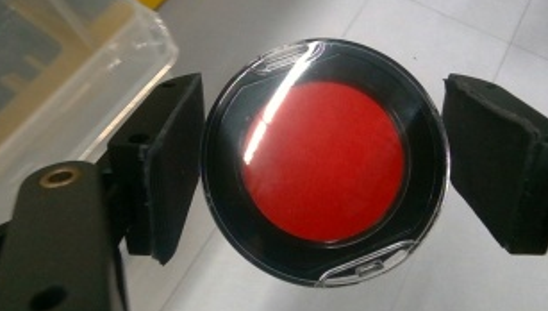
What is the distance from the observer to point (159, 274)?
195 millimetres

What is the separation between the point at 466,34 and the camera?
23.4cm

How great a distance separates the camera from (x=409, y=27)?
239 mm

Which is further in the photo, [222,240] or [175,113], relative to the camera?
[222,240]

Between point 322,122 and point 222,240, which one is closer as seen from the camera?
point 322,122

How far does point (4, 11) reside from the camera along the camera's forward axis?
0.505 feet

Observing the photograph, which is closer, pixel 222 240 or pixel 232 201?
pixel 232 201

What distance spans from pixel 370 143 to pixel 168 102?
1.85 inches

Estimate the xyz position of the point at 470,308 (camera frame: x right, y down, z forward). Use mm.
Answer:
(92, 72, 179)

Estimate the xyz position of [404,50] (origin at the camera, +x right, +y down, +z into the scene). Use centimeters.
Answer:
(8.1, -6.5, 23.3)

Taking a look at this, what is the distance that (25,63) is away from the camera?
0.181 metres

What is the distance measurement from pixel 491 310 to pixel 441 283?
0.025 metres

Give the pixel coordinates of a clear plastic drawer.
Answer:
(27, 36)

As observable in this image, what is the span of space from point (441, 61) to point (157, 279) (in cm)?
20.0

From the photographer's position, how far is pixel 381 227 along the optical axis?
8.5 centimetres

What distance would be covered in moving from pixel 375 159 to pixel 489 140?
2.5 centimetres

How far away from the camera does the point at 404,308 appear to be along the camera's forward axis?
18.1cm

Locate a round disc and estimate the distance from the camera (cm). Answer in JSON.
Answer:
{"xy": [323, 163], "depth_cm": 8.8}

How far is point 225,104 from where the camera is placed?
0.091m
